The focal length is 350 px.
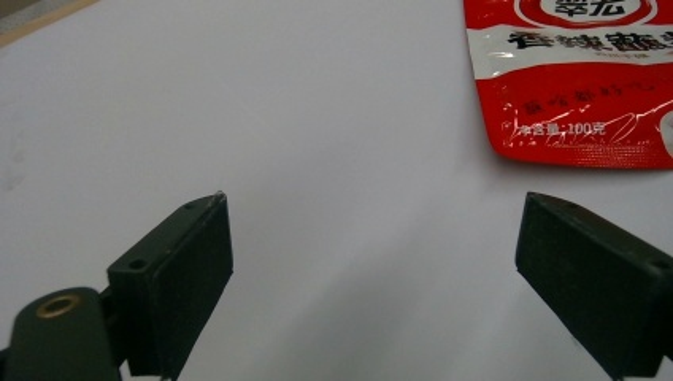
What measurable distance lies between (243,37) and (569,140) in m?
0.229

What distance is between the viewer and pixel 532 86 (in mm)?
177

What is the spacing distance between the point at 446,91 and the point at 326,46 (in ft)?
0.307

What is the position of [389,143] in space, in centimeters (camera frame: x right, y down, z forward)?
(2.8, -2.5, 18.6)

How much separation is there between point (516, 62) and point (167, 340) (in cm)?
21.2

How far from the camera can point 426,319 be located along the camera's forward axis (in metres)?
0.134

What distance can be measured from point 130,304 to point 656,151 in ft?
0.669

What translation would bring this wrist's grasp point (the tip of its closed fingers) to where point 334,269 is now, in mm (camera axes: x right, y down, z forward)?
(-11, 27, 37)

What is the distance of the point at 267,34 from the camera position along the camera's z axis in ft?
0.862

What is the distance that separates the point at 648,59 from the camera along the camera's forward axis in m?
0.181

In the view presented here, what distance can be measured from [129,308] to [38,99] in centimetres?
27.6

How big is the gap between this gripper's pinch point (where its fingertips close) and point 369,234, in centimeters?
4.6

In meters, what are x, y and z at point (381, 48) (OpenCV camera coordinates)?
(0.030, -0.097, 0.235)

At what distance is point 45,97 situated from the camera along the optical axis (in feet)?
0.821

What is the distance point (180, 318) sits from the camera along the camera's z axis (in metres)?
0.071

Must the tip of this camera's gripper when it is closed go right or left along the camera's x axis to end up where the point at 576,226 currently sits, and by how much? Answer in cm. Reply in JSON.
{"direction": "right", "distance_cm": 4.4}

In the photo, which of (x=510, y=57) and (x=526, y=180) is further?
(x=510, y=57)

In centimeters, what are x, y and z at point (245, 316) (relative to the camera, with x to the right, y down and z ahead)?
(-3.8, 5.2, 14.3)

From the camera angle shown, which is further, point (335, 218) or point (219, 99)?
point (219, 99)

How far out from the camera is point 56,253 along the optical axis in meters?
0.172

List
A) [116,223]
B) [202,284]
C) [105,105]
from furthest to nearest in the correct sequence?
[105,105], [116,223], [202,284]

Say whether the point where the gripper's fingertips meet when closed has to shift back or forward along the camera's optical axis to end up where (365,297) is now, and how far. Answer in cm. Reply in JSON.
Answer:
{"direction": "forward", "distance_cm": 2.8}

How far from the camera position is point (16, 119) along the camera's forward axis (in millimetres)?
239

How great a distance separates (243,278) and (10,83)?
271 mm

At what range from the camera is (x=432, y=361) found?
125mm

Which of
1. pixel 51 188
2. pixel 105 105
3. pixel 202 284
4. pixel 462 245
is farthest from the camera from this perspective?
pixel 105 105
